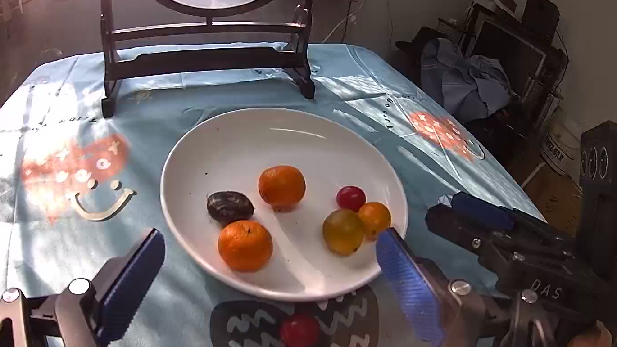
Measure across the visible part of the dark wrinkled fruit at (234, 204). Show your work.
True size ≈ 4.0 cm
Opposite edges: (208, 212), (250, 200)
Size in pixels = √((250 - 208)² + (212 - 200)²) = 44 px
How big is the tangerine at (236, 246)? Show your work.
True size ≈ 4.5 cm
Opposite edges: (217, 246), (272, 246)
Size in pixels = 272 - 217 = 55 px
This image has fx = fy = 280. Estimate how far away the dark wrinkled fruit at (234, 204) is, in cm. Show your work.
Depth = focal length × true size / size in pixels = 280 × 4.0 / 44 = 25.5 cm
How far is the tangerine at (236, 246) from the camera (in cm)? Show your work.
Depth = focal length × true size / size in pixels = 280 × 4.5 / 55 = 22.9 cm
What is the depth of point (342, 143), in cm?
35.6
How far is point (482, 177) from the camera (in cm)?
35.7
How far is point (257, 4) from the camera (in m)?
0.406
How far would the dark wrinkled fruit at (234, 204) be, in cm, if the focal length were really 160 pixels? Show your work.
Depth = focal length × true size / size in pixels = 160 × 4.0 / 44 = 14.5 cm
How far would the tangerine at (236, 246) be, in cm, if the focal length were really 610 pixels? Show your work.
Depth = focal length × true size / size in pixels = 610 × 4.5 / 55 = 49.9 cm
